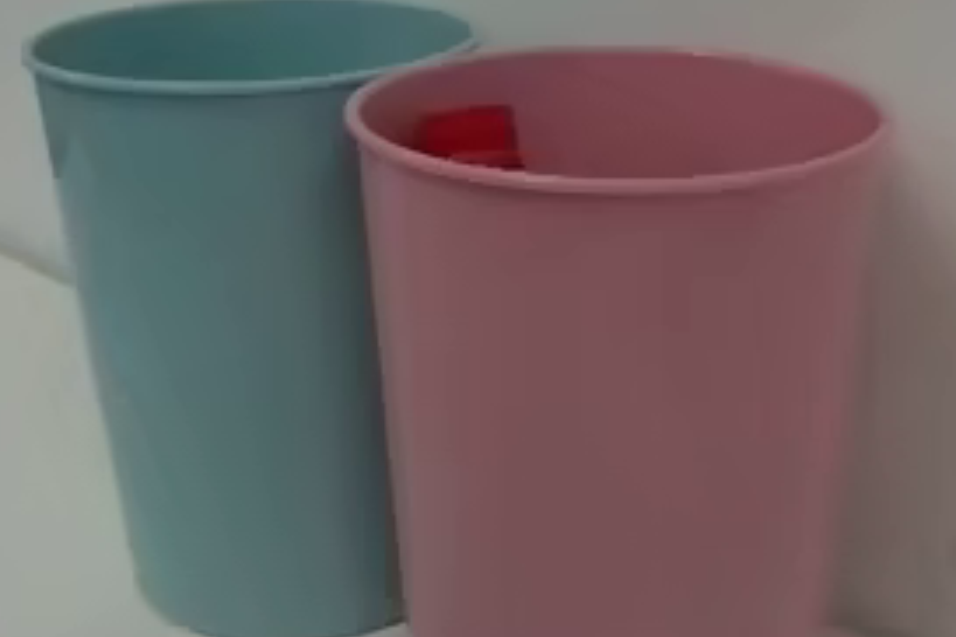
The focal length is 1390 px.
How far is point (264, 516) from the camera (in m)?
0.503
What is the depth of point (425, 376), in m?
0.395
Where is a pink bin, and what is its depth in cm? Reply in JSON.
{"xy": [618, 421], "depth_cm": 37.9}
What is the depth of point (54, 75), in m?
0.442
